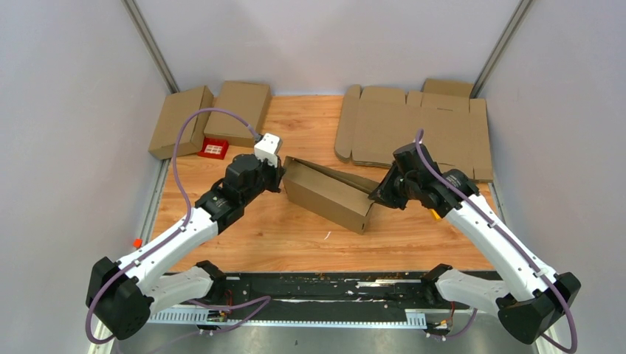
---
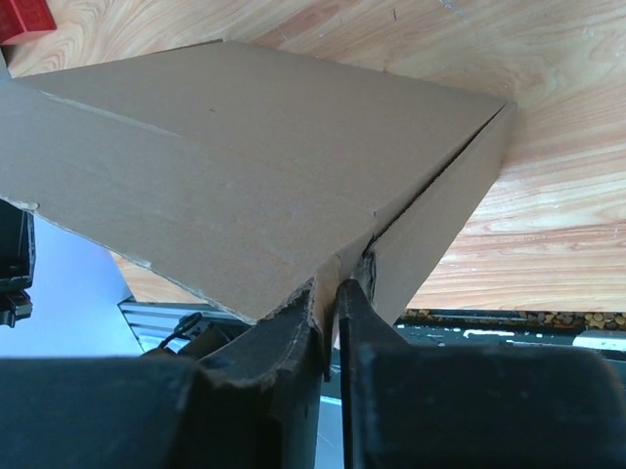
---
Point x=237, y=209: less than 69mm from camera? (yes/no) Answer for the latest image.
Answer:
no
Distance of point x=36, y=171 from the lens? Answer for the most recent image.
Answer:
175mm
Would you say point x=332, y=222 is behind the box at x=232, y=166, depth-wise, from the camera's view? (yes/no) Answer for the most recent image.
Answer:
no
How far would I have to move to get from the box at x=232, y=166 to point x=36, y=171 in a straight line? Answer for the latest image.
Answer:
77mm
